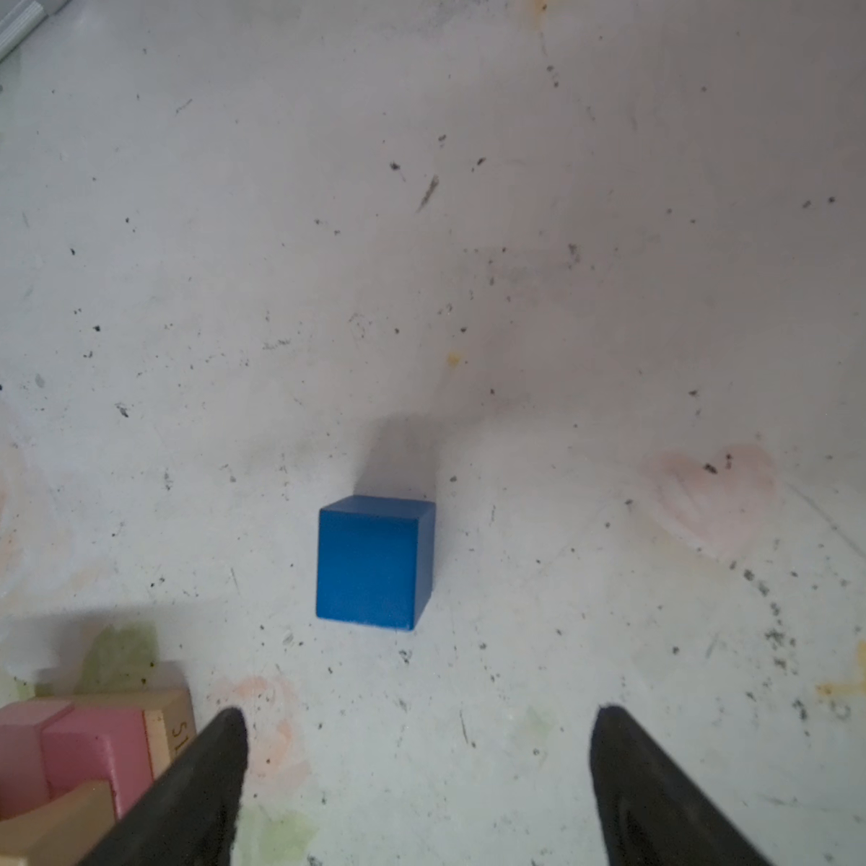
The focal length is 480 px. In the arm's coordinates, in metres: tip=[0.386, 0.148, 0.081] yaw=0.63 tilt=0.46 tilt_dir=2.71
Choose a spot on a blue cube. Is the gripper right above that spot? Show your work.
Blue cube: pixel (374, 561)
Spot straight below the gripper: (464, 606)
Gap right in the image ≈ -0.021 m
Gap up in the image ≈ 0.020 m
Image right, in the arm's axes = (cos(yaw), sin(yaw)) = (cos(0.63), sin(0.63)) = (0.808, 0.589)
Image up, in the arm's axes = (-sin(yaw), cos(yaw)) = (-0.589, 0.808)
Move = gap right × image right + gap up × image up = -0.021 × (0.808, 0.589) + 0.020 × (-0.589, 0.808) = (-0.029, 0.004) m
Goal = tip + move = (0.386, 0.148) + (-0.029, 0.004) = (0.357, 0.152) m
Length of the move = √((-0.029)² + 0.004²) = 0.029 m
Lined up (within 0.02 m)? 0.029 ≥ 0.02, so no
